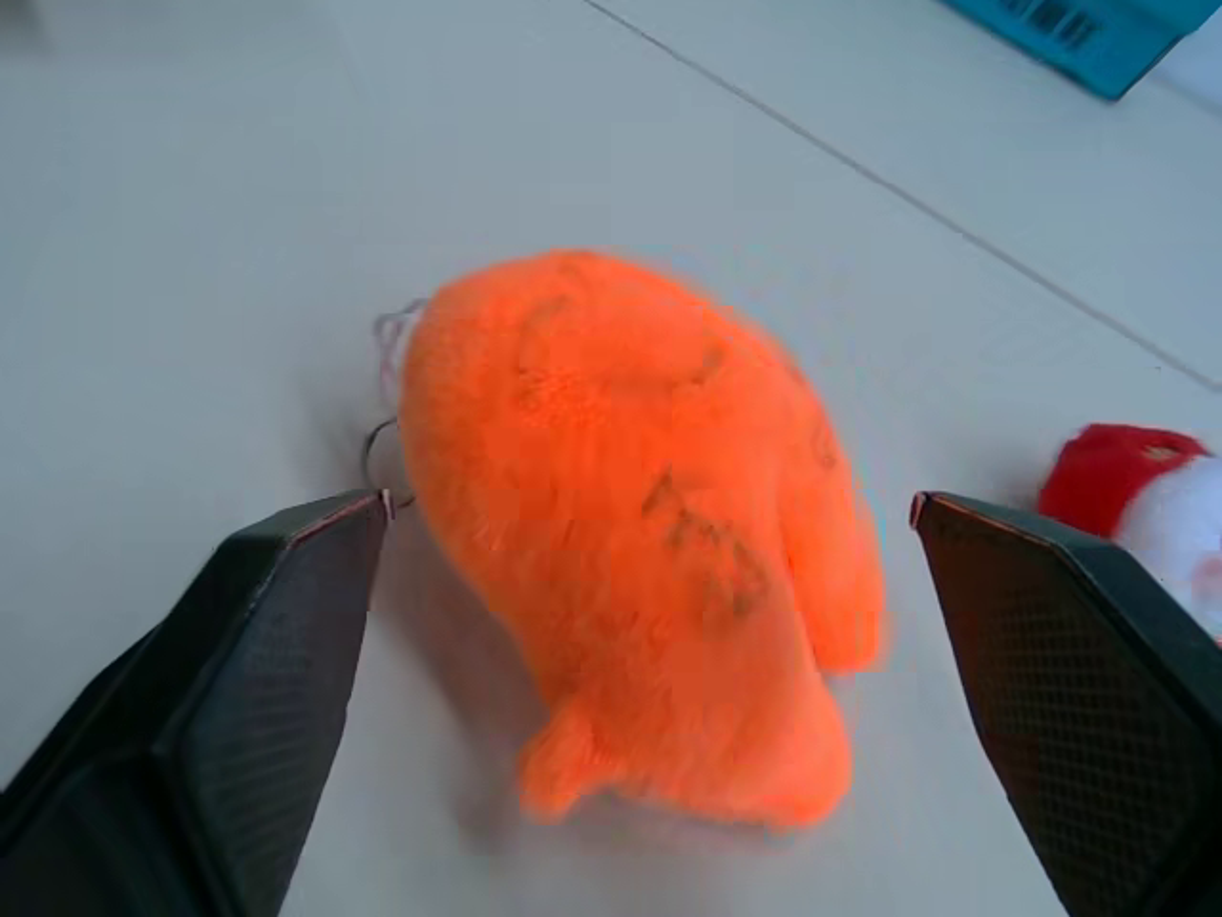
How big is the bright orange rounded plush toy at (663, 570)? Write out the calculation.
Physical size ~ 9.8 cm
Opposite edges: (552, 253), (751, 819)
Apparent size = sqrt((751 - 552)**2 + (819 - 253)**2) = 600 px
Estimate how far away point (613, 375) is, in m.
0.117
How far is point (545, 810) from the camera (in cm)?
10.9
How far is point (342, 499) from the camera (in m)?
0.095
